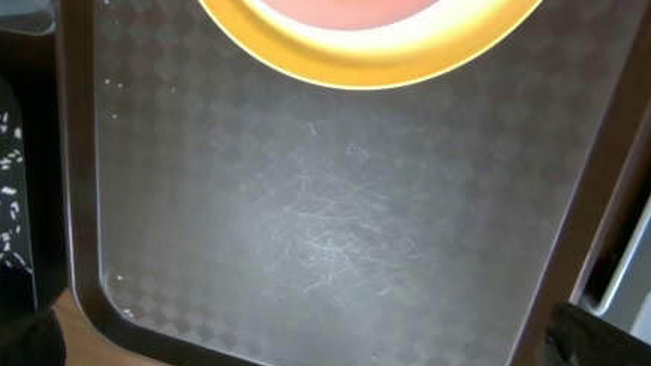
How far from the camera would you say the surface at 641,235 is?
That's 23 centimeters.

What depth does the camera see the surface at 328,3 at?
Around 22 centimeters.

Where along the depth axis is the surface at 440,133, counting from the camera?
About 25 centimeters from the camera.

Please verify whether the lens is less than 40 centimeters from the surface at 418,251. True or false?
true

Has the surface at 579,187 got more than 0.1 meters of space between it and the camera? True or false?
true

